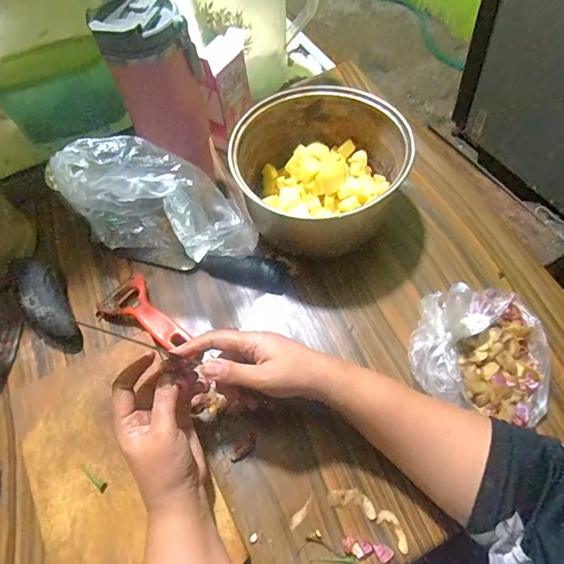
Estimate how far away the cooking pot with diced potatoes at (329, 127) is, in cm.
52.0
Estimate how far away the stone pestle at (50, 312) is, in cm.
49.5
